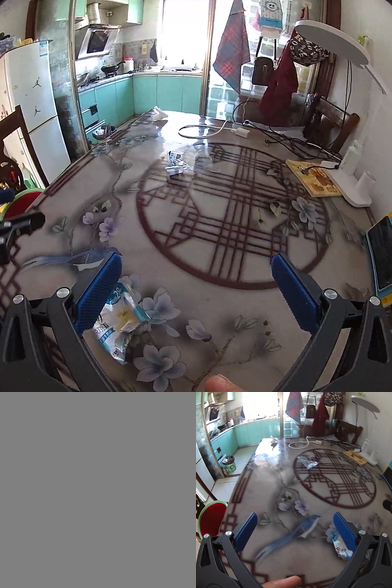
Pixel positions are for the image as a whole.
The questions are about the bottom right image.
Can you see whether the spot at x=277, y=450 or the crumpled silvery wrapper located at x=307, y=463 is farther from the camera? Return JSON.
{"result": "spot at x=277, y=450"}
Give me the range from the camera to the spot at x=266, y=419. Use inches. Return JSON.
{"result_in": 72.7}
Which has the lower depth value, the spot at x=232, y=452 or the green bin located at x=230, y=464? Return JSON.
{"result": "green bin located at x=230, y=464"}
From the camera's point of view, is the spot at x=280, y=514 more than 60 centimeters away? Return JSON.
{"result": false}
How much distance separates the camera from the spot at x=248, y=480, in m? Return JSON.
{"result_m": 0.332}
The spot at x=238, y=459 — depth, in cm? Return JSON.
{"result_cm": 186.0}
